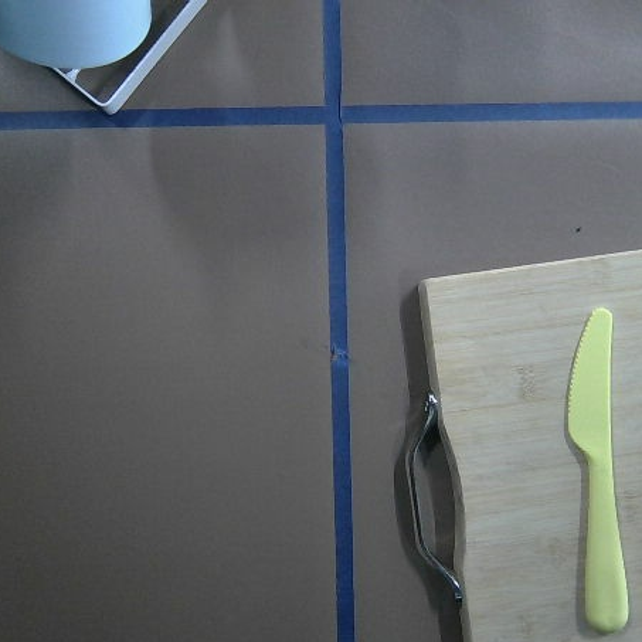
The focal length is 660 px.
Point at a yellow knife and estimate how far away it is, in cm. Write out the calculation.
Pixel: (588, 383)
Edge pixels: (586, 321), (604, 631)
Apparent span = √((604 − 586)² + (631 − 321)²) = 311 px
Physical span ≈ 16.7 cm
Depth = focal length × physical span ÷ apparent span = 660 × 16.7 ÷ 311 = 35.4 cm
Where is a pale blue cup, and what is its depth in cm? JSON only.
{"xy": [60, 34], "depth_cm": 25.5}
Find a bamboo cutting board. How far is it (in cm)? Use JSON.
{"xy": [503, 326], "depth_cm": 35.5}
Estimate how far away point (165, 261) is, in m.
0.36
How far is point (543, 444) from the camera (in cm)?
35.5
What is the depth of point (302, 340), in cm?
36.6
